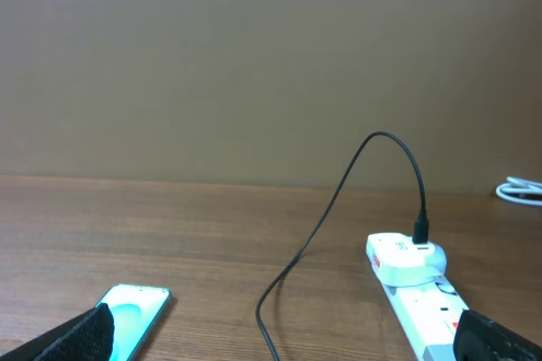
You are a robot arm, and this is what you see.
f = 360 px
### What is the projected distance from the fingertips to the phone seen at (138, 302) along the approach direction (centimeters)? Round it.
Something like 21 cm.

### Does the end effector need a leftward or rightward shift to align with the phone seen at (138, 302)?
Looks like left.

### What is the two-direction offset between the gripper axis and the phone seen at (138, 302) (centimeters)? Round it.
It's 15 cm left and 17 cm down in the gripper's frame.

